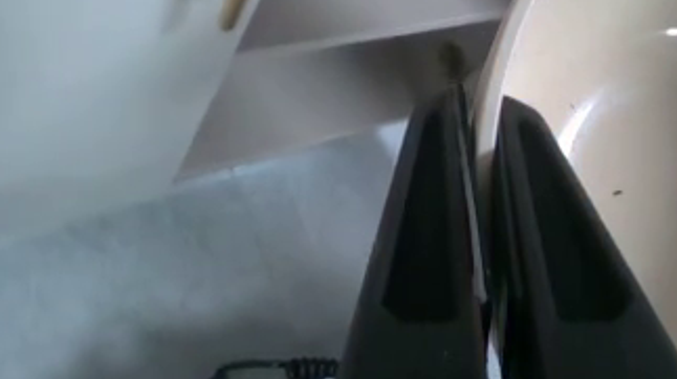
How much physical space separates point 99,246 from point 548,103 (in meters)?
0.823

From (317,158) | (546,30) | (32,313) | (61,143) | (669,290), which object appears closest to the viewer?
(546,30)

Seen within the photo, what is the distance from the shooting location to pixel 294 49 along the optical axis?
61.4 cm

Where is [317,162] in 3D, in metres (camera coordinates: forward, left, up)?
(1.034, 0.029, 0.042)

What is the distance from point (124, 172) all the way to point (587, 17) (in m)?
0.618

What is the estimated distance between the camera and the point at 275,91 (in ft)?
2.960

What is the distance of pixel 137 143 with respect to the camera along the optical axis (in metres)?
0.630

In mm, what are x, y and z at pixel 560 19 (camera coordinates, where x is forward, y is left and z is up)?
(137, -46, 36)

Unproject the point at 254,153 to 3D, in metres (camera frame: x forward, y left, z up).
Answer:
(0.869, 0.102, 0.046)

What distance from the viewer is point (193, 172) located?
83.9 cm

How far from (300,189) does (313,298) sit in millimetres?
158

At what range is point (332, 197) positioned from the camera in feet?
3.374

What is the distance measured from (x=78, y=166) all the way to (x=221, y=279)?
0.346 meters

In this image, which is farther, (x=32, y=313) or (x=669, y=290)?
(x=32, y=313)

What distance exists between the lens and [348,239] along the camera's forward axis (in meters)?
1.022

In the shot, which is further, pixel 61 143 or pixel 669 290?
pixel 61 143

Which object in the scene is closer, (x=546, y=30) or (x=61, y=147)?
(x=546, y=30)

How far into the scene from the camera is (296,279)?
3.202 ft

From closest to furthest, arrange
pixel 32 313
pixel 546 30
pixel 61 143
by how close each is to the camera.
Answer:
pixel 546 30
pixel 61 143
pixel 32 313

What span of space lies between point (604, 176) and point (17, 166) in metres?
0.523

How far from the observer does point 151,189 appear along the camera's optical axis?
31.28 inches

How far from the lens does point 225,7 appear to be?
0.410 m

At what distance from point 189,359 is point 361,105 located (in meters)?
0.397
